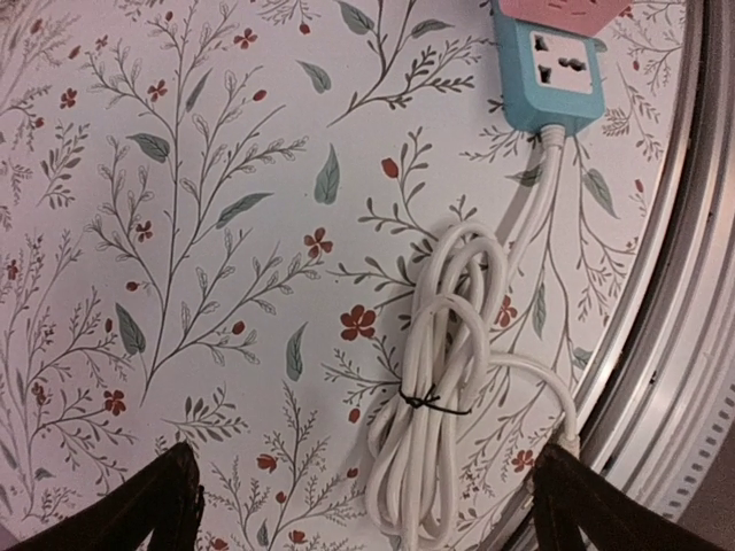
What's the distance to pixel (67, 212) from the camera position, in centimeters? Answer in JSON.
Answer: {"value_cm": 20.2}
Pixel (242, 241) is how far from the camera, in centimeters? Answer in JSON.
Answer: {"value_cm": 20.1}
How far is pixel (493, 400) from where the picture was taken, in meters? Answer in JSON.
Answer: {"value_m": 0.200}
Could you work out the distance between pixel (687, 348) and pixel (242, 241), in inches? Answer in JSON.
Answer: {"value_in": 11.4}
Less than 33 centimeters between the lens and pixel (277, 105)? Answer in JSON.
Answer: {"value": true}
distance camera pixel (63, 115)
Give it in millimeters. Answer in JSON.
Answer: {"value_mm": 201}
